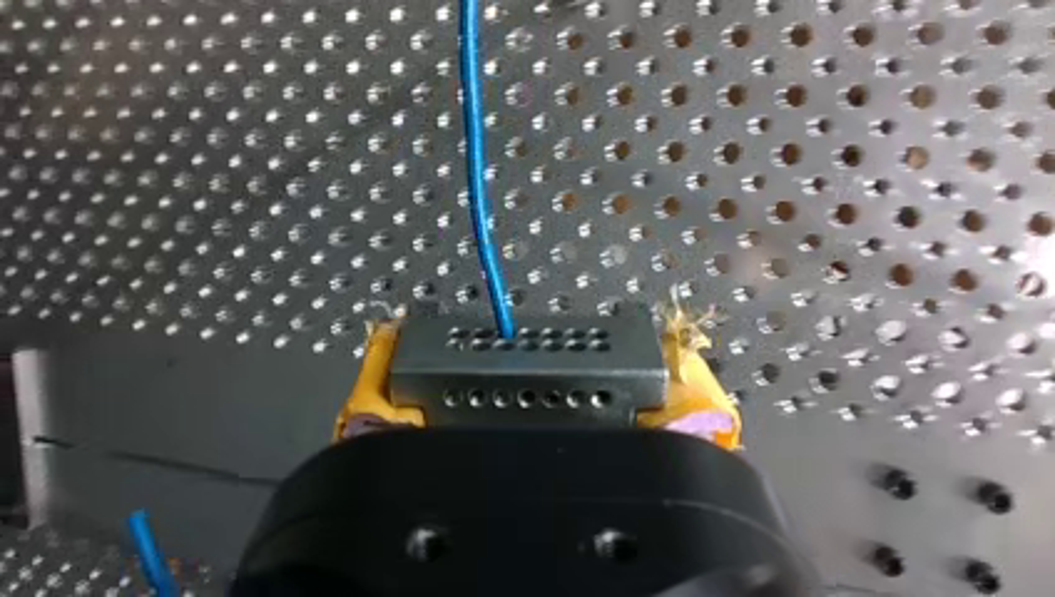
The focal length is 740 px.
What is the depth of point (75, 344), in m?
0.378
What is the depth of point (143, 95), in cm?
34.4
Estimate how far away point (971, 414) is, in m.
0.260
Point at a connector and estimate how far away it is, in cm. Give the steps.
Position in the image: (521, 379)
Endpoints: (387, 380), (663, 361)
Apparent size = √((663 − 387)² + (380 − 361)²) = 277 px
True size ≈ 4.3 cm
Depth = focal length × true size ÷ apparent size = 740 × 4.3 ÷ 277 = 11.5 cm
